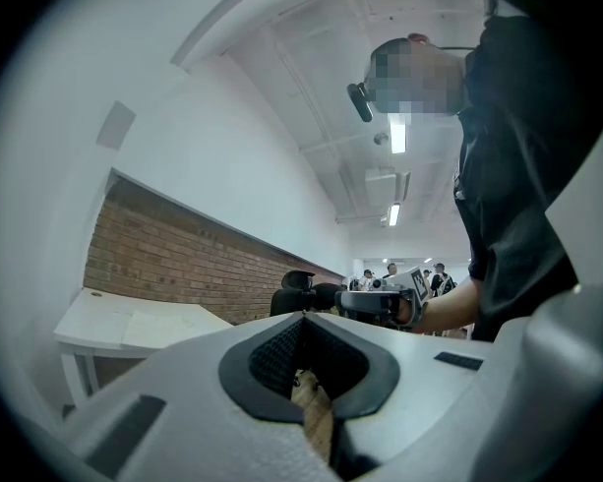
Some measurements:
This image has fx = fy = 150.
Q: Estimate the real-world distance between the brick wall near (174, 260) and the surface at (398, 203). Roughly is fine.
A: About 3579 mm.
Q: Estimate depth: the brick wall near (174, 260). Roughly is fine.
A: About 860 mm.
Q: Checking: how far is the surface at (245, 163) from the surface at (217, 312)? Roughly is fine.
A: About 1378 mm.
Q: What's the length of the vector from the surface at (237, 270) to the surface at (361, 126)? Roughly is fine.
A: About 2515 mm.
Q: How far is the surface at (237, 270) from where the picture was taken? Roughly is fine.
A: About 1355 mm.
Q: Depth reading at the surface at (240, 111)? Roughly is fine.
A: About 1135 mm.
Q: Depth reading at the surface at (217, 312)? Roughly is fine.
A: About 1121 mm.
